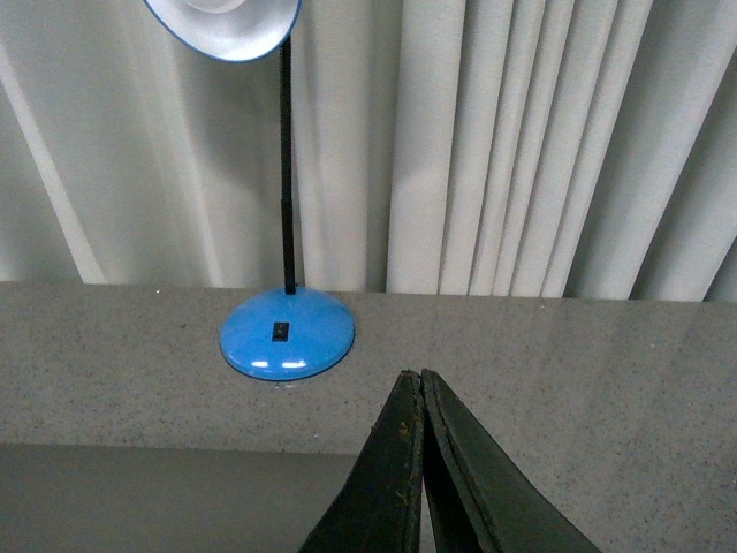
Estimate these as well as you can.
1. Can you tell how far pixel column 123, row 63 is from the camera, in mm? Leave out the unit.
464
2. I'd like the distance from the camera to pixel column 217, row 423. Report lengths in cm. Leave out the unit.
38.8
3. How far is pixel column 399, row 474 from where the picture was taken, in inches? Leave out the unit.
2.7
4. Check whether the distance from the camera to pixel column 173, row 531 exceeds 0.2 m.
Yes.
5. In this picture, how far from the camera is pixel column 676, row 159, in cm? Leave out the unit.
45.2
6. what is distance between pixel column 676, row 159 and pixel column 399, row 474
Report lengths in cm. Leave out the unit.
51.2
